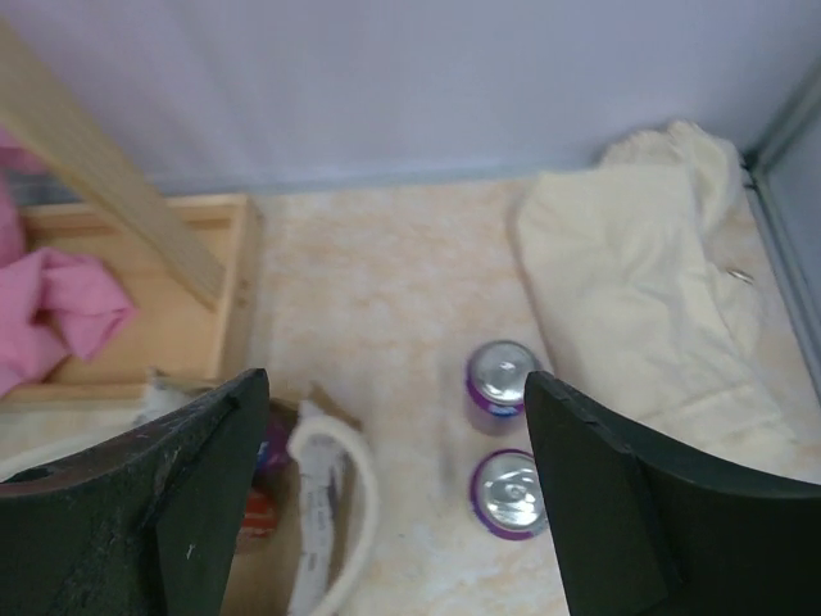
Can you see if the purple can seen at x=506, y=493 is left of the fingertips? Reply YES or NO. NO
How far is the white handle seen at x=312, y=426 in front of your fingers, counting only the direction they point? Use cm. about 6.7 centimetres
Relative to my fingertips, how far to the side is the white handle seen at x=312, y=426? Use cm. 5.7 centimetres left
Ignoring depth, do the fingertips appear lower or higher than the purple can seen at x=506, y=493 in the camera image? higher
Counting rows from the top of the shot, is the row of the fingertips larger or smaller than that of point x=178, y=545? smaller
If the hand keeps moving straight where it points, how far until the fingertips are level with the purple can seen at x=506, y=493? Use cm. about 5.1 centimetres
